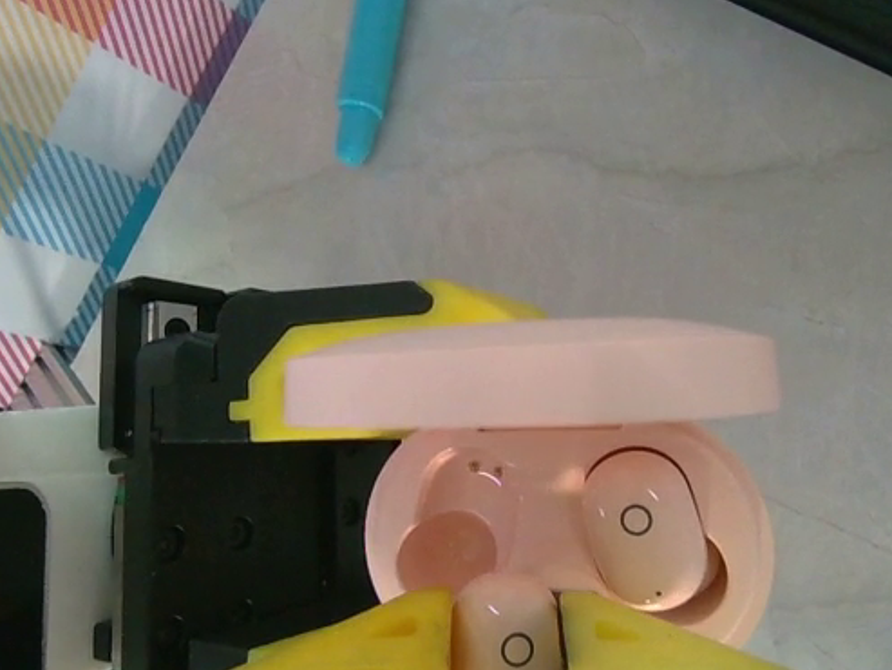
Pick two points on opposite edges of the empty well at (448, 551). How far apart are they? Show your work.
Actual span ≈ 1.5 cm
Edges: (398, 551), (496, 551)
Span in the image = 496 - 398 = 98 px
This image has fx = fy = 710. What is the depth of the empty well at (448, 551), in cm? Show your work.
Distance from the camera = focal length · actual span / span in the image = 710 · 1.5 / 98 = 10.9 cm
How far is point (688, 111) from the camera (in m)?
0.37
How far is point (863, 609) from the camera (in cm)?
28.3
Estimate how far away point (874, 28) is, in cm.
30.0
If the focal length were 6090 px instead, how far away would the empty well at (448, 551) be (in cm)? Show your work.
Distance from the camera = focal length · actual span / span in the image = 6090 · 1.5 / 98 = 93.2 cm
